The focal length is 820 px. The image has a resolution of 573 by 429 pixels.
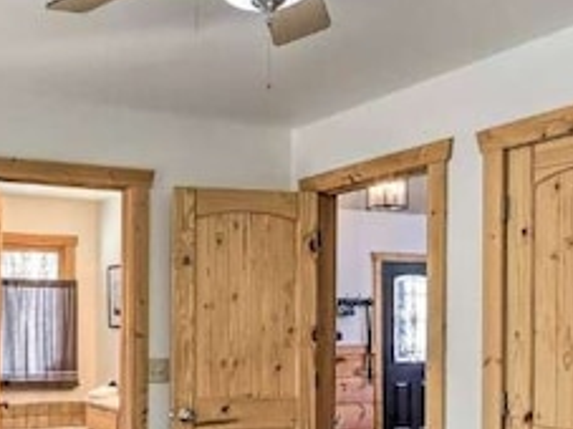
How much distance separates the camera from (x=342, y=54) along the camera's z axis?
11.3 ft

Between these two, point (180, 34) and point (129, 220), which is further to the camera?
point (129, 220)

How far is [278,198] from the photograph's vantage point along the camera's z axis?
4.42 metres

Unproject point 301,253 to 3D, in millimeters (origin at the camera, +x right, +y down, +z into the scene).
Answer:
(63, 216, 4420)

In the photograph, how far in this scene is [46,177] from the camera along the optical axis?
383cm

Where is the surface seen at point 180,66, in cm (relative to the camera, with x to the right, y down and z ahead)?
(-46, -61, 349)

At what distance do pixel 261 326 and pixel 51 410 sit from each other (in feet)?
8.82

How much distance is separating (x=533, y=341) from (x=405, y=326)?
5532mm

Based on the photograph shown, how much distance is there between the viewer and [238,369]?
4173mm

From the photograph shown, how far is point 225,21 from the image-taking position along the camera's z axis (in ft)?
9.94

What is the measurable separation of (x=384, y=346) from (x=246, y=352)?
4600mm

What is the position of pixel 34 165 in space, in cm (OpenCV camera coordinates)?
(-120, -24, 378)

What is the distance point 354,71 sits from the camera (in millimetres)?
3681

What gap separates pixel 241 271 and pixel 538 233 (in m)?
1.52

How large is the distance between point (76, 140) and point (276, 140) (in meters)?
1.15

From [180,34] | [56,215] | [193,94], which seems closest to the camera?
[180,34]

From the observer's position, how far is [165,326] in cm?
409

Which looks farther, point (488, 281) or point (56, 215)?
point (56, 215)

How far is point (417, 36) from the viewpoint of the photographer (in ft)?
10.8

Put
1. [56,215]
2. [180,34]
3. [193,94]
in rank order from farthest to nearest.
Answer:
[56,215] → [193,94] → [180,34]

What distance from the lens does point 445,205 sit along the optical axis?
3.72m

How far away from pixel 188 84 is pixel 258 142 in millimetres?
864

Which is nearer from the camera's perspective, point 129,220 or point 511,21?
point 511,21
